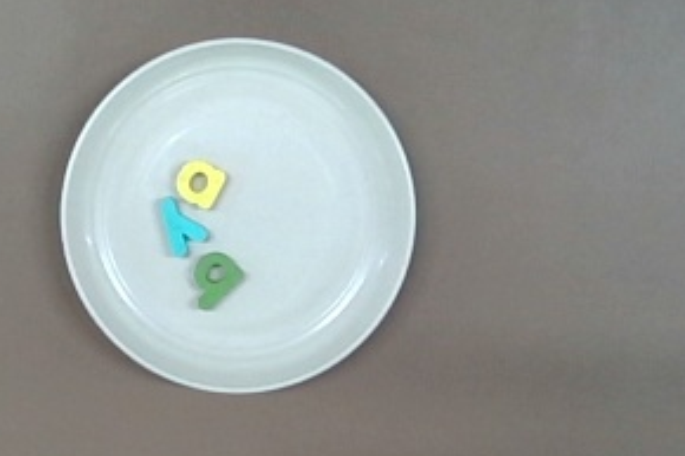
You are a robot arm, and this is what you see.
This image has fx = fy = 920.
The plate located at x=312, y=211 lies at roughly 53.0 cm from the camera.
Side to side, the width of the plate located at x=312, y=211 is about 19.7 cm.
